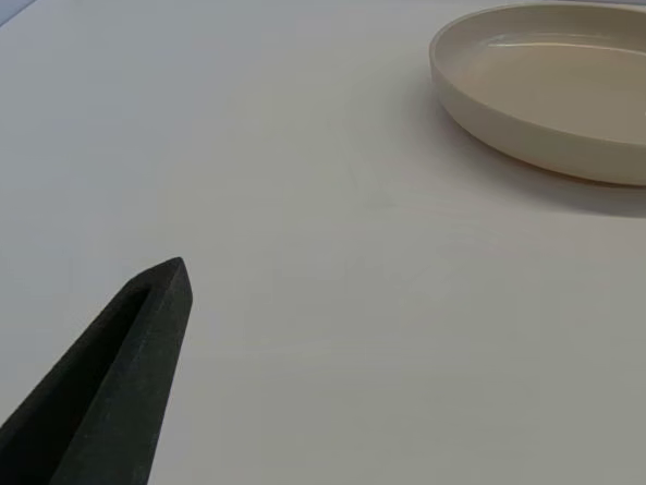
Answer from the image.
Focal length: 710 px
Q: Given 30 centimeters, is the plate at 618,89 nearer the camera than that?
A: No.
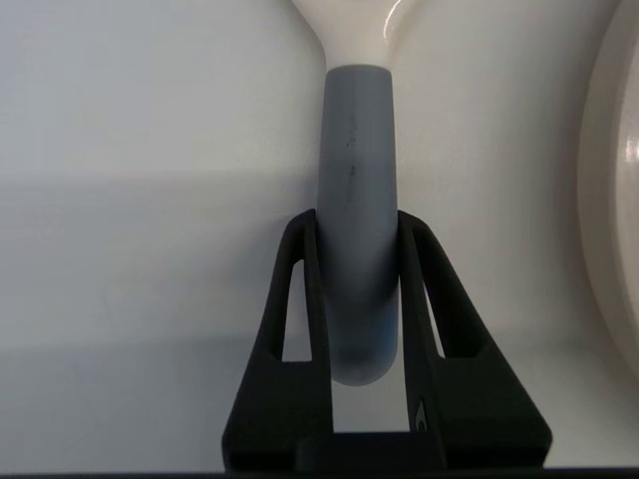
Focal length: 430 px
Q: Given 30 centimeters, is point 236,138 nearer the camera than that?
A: Yes.
